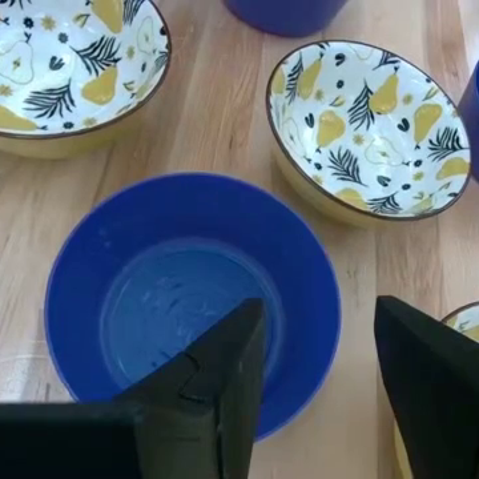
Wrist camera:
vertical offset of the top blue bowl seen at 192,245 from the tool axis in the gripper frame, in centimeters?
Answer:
down: 2.4
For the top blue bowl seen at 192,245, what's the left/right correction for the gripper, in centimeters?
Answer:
left: 6.0
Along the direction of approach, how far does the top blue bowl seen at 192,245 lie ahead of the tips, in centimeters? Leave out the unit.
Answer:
11.7
